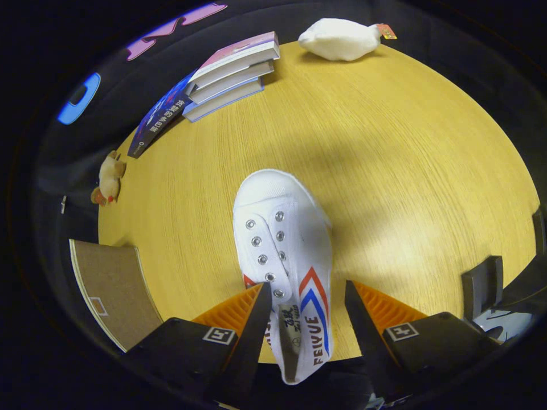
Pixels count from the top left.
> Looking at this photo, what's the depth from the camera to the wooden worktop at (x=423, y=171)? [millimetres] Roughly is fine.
Approx. 150 mm
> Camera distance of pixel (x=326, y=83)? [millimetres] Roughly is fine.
Approx. 231 mm
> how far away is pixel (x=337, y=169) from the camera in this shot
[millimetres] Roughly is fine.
Approx. 191 mm
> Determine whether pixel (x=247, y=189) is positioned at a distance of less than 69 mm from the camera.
No
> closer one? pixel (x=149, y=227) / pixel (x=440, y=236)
Pixel (x=440, y=236)
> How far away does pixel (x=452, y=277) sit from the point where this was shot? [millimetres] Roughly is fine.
Approx. 110 mm
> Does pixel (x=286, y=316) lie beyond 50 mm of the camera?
Yes
